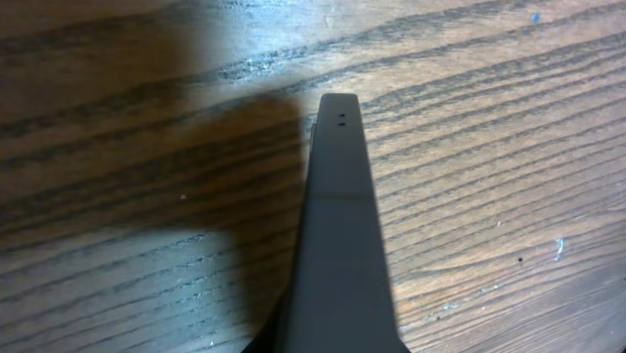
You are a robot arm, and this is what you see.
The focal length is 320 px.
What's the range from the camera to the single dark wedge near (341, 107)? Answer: About 8.9 cm.
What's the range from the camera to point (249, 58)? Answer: About 8.3 cm.
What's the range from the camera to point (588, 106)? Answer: About 14.3 cm.
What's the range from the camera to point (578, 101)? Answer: About 13.9 cm.
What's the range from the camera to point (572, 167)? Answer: About 15.6 cm.
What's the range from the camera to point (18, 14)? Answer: About 6.4 cm.
